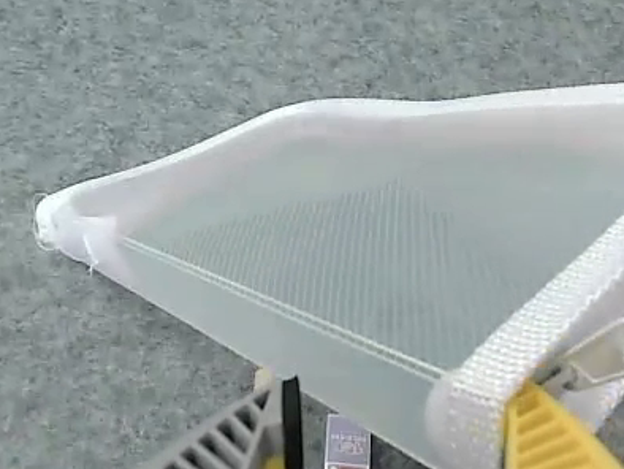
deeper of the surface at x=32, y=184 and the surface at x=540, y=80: the surface at x=540, y=80
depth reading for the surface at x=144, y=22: 12.1 inches
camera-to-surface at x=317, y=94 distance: 12.0 inches
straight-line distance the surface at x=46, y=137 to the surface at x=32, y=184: 0.8 inches
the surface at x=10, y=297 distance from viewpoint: 9.8 inches
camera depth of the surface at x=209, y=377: 9.6 inches
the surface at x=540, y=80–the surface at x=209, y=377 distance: 7.8 inches
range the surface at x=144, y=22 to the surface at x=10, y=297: 5.0 inches
